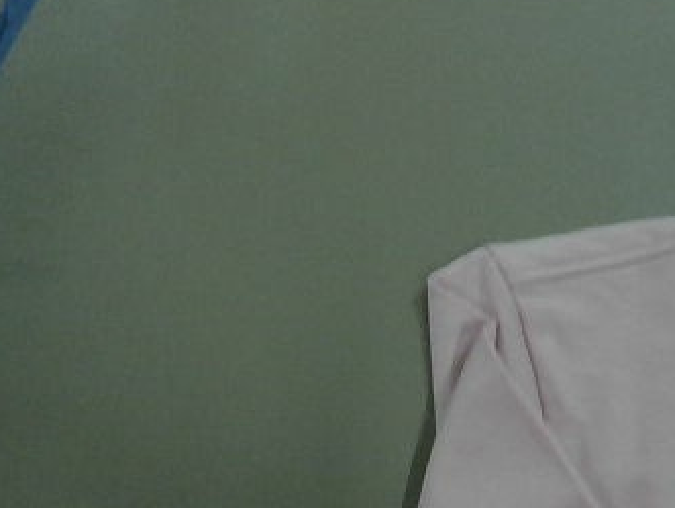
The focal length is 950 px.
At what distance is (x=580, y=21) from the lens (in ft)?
1.186

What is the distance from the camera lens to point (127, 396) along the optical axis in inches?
10.73

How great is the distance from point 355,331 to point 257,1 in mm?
139

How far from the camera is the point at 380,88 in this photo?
33.9 centimetres

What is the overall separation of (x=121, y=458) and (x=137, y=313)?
4.4cm

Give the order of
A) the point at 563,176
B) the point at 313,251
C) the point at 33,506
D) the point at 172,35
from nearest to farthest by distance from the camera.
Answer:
1. the point at 33,506
2. the point at 313,251
3. the point at 563,176
4. the point at 172,35

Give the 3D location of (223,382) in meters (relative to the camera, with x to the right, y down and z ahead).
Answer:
(-0.033, 0.037, 0.278)

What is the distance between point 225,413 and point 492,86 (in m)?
0.154

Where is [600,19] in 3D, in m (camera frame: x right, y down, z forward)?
(0.102, -0.091, 0.363)

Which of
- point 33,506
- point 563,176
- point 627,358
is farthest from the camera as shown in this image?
point 563,176

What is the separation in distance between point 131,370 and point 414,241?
0.096 metres

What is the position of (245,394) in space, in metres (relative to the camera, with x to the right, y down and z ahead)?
(-0.026, 0.041, 0.276)

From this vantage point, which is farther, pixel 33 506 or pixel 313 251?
pixel 313 251

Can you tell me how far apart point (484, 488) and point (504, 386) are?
0.032m

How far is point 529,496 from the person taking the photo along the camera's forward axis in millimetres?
248

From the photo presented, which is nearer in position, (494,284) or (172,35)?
(494,284)

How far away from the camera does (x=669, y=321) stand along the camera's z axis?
287 mm

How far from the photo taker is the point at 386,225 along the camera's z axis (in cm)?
31.0

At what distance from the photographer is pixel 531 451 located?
256mm

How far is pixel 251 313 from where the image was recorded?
290 millimetres

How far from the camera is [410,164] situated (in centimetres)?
32.3

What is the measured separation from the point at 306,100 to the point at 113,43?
0.070 metres

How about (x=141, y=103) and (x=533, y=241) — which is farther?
(x=141, y=103)
